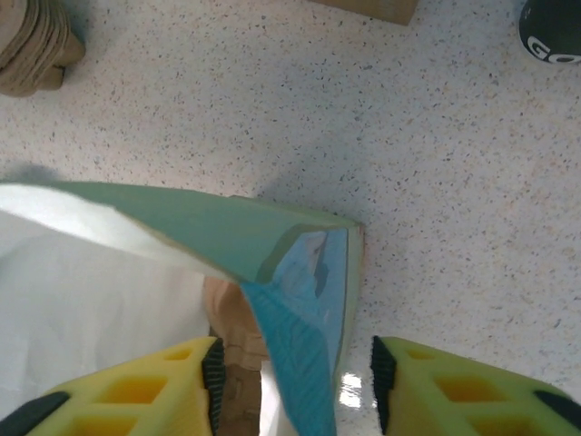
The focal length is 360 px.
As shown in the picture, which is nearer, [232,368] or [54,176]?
[232,368]

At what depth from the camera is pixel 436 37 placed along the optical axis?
0.951 feet

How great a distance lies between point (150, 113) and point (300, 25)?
168 millimetres

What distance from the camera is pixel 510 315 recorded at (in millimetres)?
280

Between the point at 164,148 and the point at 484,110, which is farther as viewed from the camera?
the point at 164,148

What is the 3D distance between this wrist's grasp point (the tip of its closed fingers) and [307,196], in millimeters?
232

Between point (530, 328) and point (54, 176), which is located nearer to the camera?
point (530, 328)

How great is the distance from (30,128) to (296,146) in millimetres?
304

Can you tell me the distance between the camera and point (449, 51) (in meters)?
0.287

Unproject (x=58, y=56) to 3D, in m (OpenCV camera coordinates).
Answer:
(-0.216, -0.153, 0.326)

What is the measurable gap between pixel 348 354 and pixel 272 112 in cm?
22.6

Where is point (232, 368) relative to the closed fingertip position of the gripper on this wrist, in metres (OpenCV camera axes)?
(-0.049, 0.084, 0.194)

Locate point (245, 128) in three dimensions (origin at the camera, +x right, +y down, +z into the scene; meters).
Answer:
(-0.043, -0.086, 0.330)

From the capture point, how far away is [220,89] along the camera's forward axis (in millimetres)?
335

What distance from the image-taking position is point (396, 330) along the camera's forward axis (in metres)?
0.301

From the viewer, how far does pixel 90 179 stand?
0.371 meters

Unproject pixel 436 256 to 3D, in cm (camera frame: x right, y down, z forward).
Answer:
(11.9, 2.9, 29.2)

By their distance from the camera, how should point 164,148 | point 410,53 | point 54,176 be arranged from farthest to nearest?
point 54,176
point 164,148
point 410,53

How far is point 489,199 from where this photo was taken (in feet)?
0.926

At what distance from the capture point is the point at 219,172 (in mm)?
337

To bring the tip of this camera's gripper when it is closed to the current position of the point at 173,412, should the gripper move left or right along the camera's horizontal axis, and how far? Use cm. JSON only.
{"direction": "left", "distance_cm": 2.1}

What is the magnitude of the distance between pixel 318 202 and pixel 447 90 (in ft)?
0.459

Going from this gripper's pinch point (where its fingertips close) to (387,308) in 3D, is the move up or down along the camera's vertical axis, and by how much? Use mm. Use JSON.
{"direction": "down", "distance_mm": 39}

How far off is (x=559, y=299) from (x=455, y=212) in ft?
0.333

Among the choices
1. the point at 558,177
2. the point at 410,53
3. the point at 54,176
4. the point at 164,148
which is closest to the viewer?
the point at 558,177

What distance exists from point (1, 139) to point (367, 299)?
43.6cm

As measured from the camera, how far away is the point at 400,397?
0.068 m
